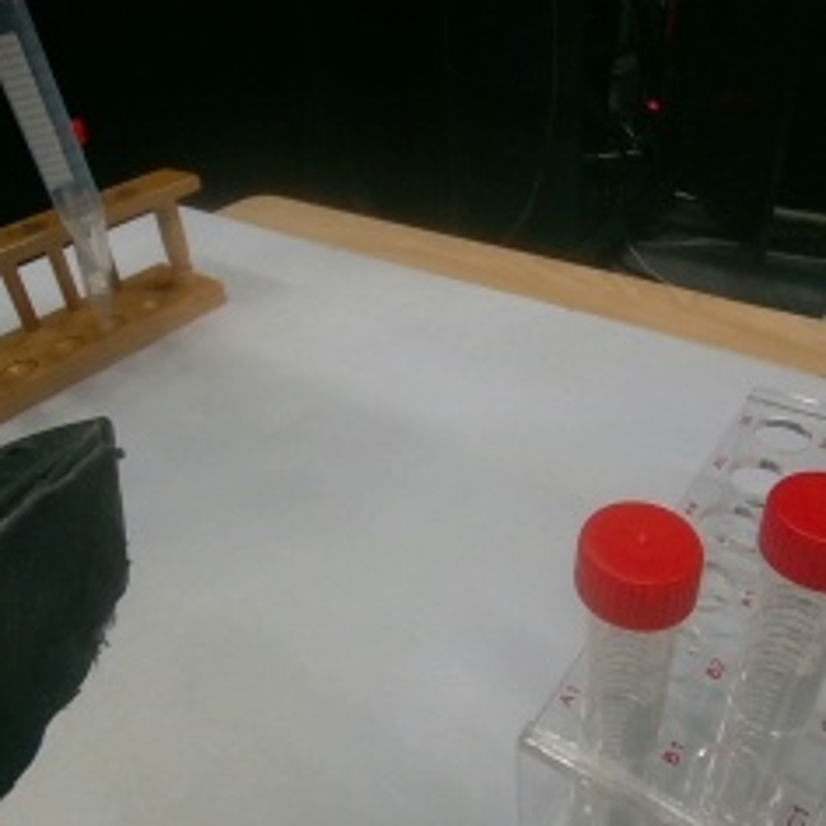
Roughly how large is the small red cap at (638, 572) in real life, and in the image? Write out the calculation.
Actual size ~ 2.2 cm
Opposite edges: (638, 502), (638, 628)
Size in the image = 628 - 502 = 126 px
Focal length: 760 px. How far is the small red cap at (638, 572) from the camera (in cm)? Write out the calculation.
Distance from the camera = focal length * actual size / size in the image = 760 * 2.2 / 126 = 13.3 cm
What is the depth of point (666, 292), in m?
0.512
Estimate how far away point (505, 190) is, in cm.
164.1
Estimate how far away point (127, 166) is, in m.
1.373
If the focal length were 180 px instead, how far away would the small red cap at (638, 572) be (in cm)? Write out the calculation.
Distance from the camera = focal length * actual size / size in the image = 180 * 2.2 / 126 = 3.1 cm
